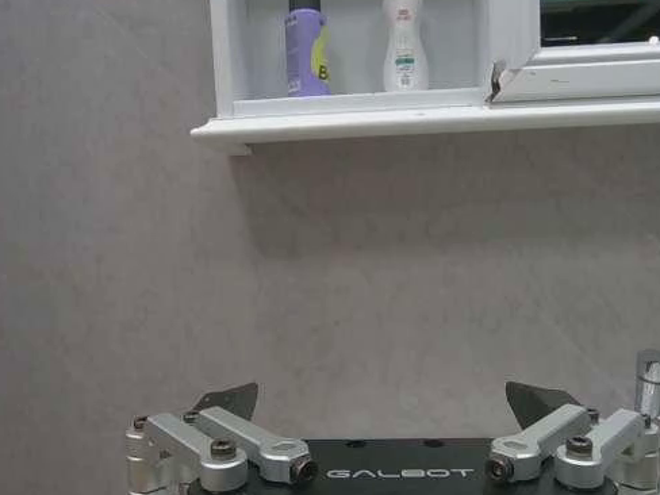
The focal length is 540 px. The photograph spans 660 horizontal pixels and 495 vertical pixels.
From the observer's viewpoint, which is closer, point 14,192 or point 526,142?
point 526,142

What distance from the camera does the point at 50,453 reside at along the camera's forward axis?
0.719 meters

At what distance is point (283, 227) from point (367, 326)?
15.9 centimetres

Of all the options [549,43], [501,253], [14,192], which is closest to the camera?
[549,43]

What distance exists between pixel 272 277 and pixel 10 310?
35.6 centimetres

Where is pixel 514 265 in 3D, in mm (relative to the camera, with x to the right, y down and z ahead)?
(220, 22, 623)

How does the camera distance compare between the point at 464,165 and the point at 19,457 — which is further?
the point at 19,457

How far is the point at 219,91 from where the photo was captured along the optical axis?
55.6cm

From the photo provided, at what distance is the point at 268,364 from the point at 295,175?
24.0 centimetres

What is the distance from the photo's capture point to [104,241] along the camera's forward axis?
27.23 inches

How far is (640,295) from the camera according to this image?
60.9 cm

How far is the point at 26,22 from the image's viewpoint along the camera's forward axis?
689mm

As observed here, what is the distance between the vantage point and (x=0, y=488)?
2.398ft

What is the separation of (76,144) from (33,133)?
5.9 centimetres

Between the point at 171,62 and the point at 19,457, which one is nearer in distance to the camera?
the point at 171,62

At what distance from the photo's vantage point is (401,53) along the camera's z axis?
0.570 m

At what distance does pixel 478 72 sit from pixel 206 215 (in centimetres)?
36.6

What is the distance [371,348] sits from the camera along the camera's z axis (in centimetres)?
65.4

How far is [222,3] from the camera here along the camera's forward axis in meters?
0.558

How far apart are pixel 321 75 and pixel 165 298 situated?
33.8 centimetres

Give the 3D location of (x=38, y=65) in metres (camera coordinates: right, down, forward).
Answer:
(-0.365, -0.228, 0.690)

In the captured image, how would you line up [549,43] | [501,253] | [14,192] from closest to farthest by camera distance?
[549,43]
[501,253]
[14,192]

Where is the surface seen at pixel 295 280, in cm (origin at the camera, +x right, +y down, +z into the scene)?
(-4.2, 4.2, 66.2)
